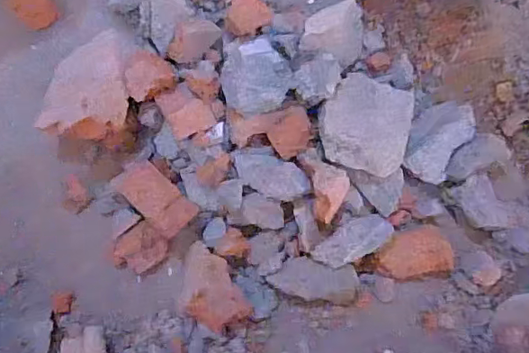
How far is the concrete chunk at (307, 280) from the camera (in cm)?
50.6
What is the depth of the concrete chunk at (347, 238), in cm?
48.8
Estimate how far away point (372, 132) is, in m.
0.464
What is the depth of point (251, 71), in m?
0.459
